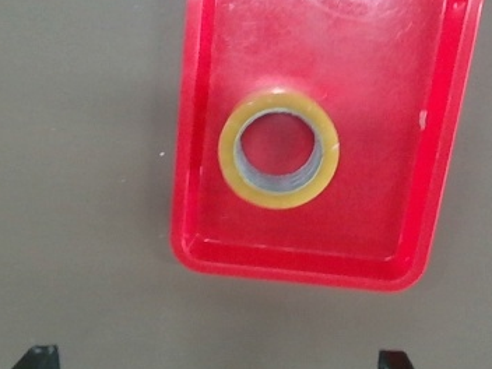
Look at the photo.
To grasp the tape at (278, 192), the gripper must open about 11.1 cm.
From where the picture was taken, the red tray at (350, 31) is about 51.9 cm away.
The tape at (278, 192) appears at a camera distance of 51.5 cm.
